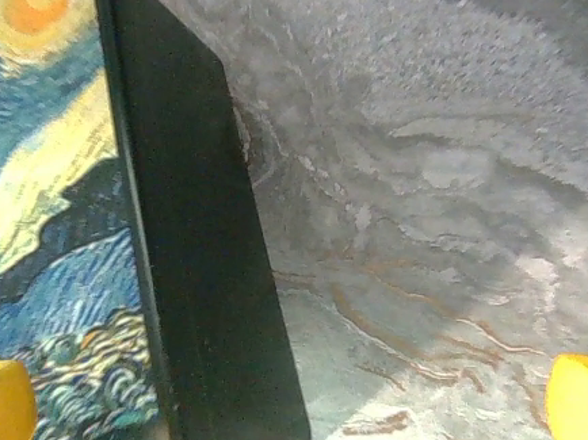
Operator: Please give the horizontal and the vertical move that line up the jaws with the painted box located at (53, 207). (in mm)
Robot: 61 mm left, 7 mm up
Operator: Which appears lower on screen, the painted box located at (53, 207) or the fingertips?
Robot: the fingertips
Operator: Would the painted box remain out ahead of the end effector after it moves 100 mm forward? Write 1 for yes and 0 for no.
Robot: 0
